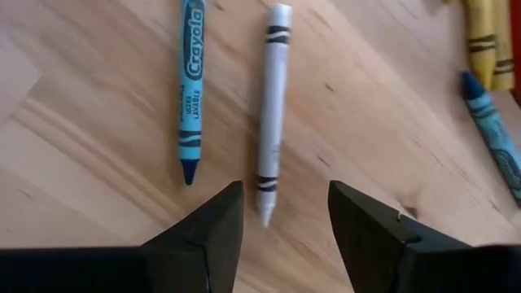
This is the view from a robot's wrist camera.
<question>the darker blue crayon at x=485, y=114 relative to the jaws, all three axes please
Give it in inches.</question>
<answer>right by 3.9 inches; up by 1.0 inches; forward by 1.3 inches</answer>
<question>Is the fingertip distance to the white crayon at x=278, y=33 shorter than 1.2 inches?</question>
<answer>no</answer>
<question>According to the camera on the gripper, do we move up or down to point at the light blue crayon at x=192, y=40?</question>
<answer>up</answer>
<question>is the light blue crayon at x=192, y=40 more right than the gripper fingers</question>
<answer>no</answer>
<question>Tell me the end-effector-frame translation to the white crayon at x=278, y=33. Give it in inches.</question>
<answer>left by 0.2 inches; up by 2.4 inches; forward by 0.9 inches</answer>
